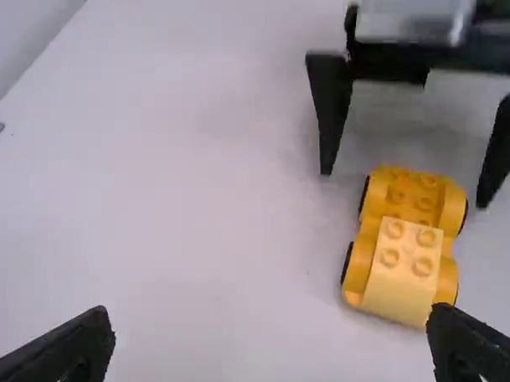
### Please say distance from gripper finger tip until the block located at column 404, row 268. (in cm) Just the number.
9.7

